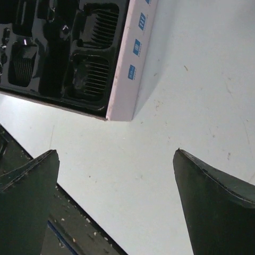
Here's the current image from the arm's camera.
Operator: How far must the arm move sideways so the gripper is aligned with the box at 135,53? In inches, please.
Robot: right by 0.9
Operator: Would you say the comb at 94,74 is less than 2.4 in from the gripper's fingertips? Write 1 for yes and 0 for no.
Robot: 0
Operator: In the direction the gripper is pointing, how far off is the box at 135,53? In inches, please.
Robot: 5.9
